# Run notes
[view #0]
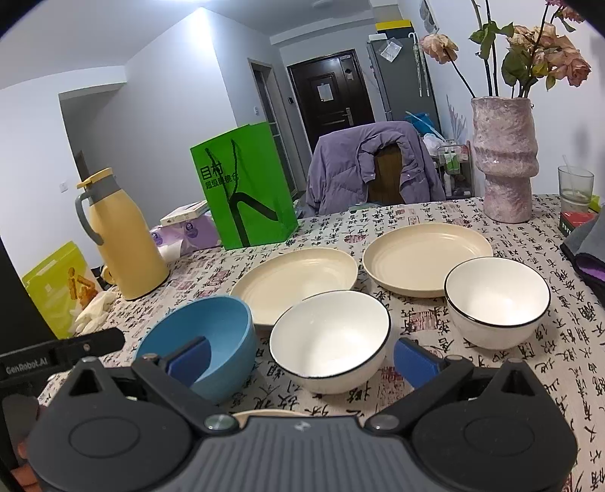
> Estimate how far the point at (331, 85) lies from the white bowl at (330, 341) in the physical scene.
4.92 meters
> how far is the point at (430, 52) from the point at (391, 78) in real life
2.62 meters
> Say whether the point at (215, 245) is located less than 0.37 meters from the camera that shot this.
No
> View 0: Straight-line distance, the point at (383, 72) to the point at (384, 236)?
2.84 meters
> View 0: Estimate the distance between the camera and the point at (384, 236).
0.47 meters
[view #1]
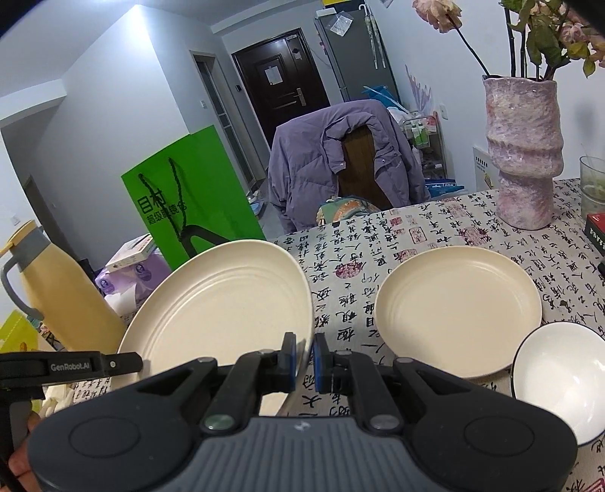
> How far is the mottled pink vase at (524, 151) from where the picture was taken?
0.28 meters
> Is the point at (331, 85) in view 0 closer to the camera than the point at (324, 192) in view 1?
No
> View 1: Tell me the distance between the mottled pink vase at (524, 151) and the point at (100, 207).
3.92 meters
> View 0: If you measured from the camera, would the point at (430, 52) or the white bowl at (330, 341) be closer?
The white bowl at (330, 341)
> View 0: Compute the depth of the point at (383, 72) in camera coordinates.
2.31 meters
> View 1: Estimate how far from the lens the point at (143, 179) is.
0.40 meters
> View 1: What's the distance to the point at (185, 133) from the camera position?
2.32 meters
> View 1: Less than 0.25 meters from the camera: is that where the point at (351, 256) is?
No
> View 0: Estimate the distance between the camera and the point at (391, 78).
2.32 meters
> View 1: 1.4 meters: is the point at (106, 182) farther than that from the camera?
Yes
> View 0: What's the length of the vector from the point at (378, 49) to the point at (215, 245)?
2.87 meters
